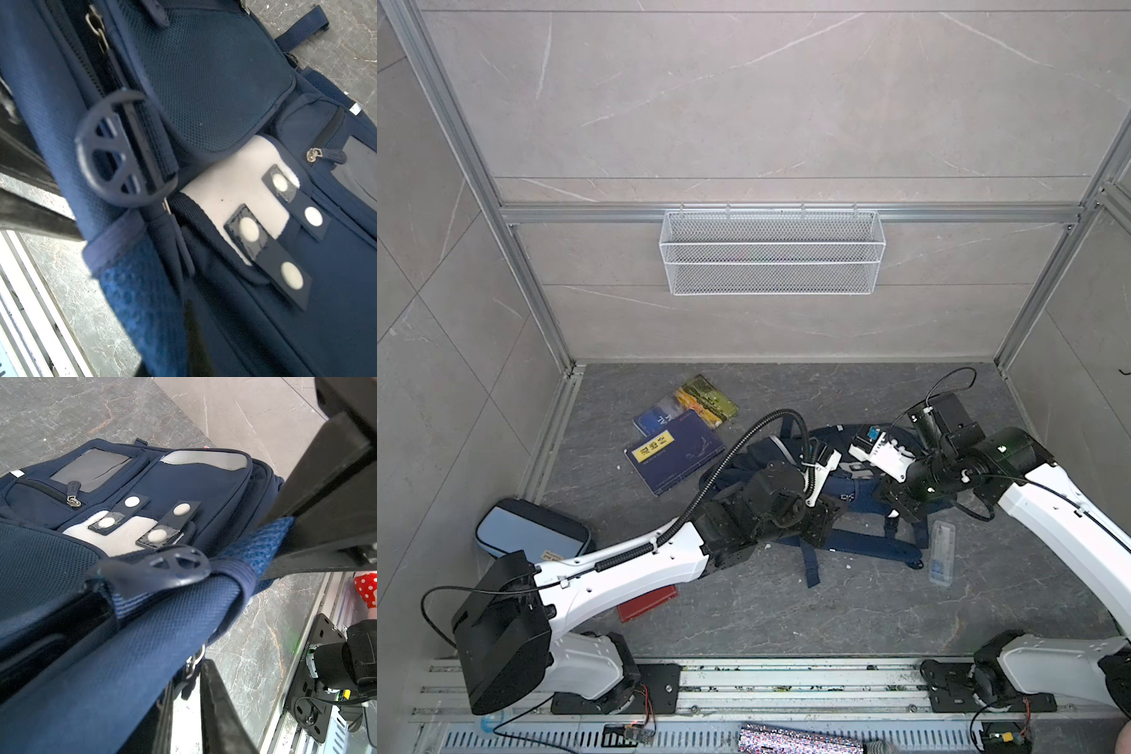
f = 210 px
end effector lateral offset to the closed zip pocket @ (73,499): 12.7 cm left
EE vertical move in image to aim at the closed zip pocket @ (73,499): Up
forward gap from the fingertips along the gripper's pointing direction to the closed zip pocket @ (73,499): 18.5 cm
